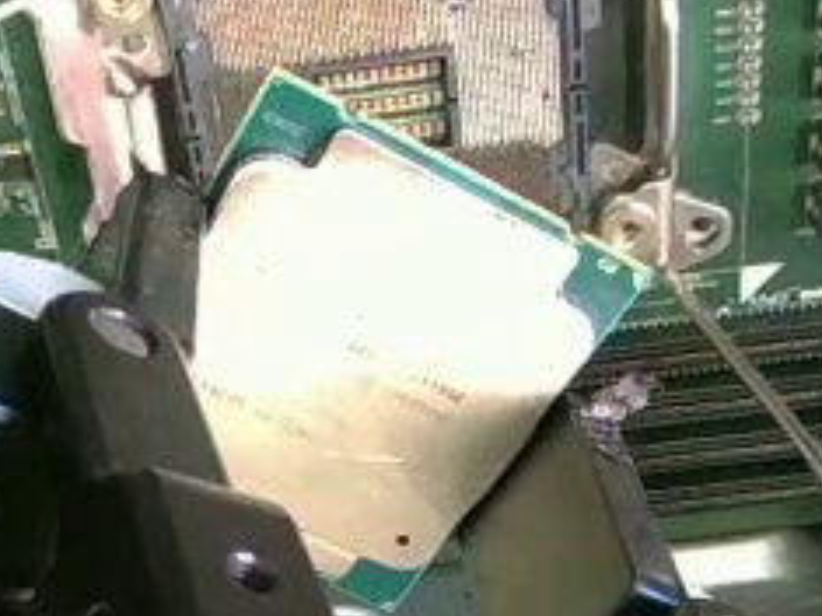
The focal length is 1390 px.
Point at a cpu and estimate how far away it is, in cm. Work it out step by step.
Pixel: (390, 355)
Edge pixels: (203, 203), (520, 450)
Apparent size = sqrt((520 - 203)**2 + (450 - 203)**2) = 402 px
Physical size ~ 4.5 cm
Depth = focal length * physical size / apparent size = 1390 * 4.5 / 402 = 15.6 cm
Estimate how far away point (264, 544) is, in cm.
8.9
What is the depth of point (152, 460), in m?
0.10
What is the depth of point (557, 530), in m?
0.14
